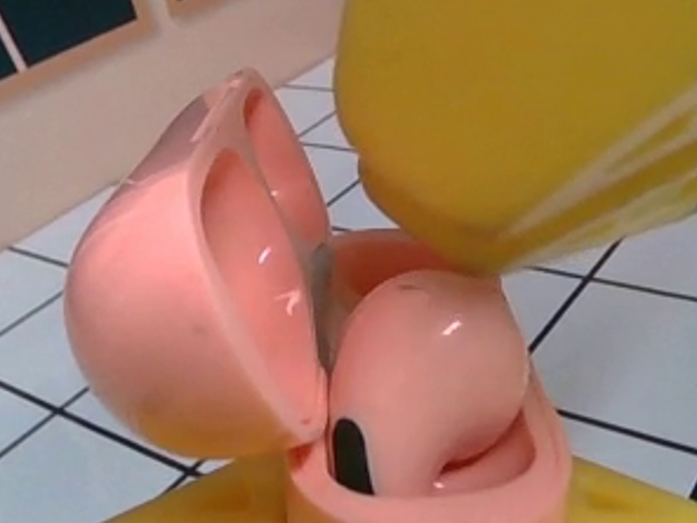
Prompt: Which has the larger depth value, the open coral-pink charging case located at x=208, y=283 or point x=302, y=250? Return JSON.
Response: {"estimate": "point x=302, y=250"}

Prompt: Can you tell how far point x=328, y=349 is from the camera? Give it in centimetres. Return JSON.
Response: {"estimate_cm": 7.5}

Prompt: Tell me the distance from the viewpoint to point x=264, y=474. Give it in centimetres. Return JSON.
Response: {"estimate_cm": 8.0}

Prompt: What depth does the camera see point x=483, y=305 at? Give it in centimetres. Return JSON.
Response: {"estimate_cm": 6.9}

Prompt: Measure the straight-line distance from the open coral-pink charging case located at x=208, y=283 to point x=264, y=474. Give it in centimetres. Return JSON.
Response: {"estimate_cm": 2.8}

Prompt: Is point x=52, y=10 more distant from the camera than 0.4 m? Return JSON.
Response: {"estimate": true}

